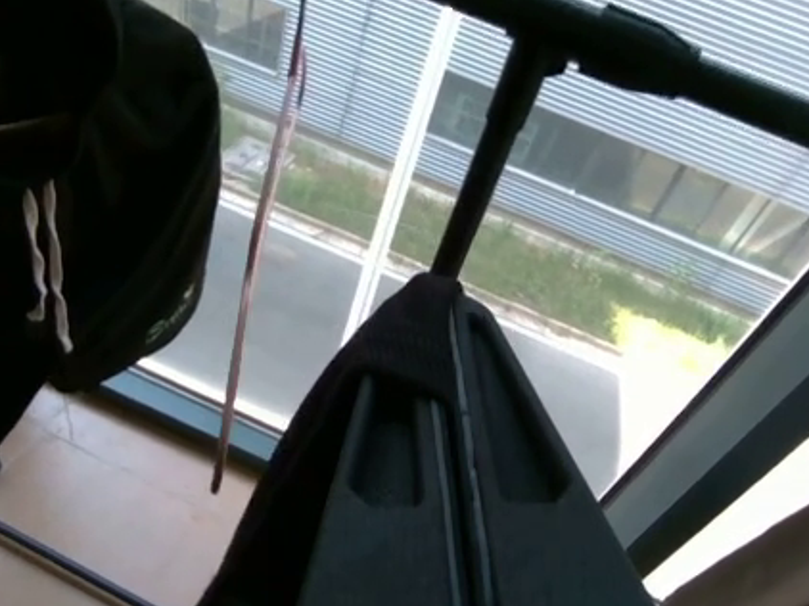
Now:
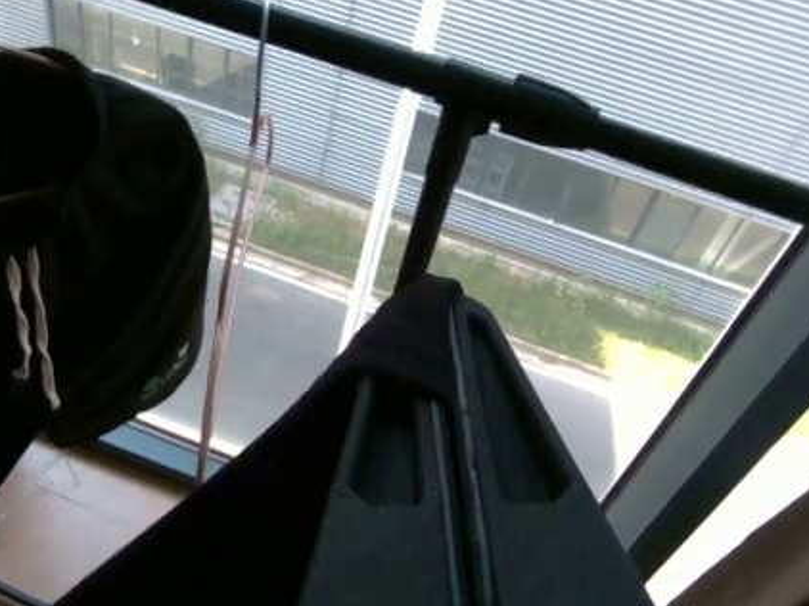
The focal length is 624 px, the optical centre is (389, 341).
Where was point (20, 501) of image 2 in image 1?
[28, 445]
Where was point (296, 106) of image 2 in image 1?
[319, 59]
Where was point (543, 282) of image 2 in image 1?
[560, 254]
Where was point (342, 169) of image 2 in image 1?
[363, 127]
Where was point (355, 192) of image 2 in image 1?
[375, 151]
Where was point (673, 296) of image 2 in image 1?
[692, 275]
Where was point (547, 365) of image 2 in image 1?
[558, 337]
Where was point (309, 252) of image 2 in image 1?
[325, 209]
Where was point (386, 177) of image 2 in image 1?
[409, 137]
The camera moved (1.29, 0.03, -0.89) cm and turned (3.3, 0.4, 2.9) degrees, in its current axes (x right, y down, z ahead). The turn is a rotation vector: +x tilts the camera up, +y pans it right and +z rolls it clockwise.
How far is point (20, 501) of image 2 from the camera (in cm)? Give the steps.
Same point in image 1: (28, 445)
Lens distortion: small
Corrected for the turn = (28, 445) rotated by (-3.3, -0.4, -2.9) degrees = (24, 501)
Parallax in x = 24 - 20 = 4 px, too small to triangulate
Depth by eye ≈ 128.7 cm
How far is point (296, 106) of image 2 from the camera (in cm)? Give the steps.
Same point in image 1: (319, 59)
Lens distortion: small
Corrected for the turn = (319, 59) rotated by (-3.3, -0.4, -2.9) degrees = (303, 105)
Parallax in x = 303 - 296 = 7 px, too small to triangulate
Depth by eye ≈ 96.5 cm
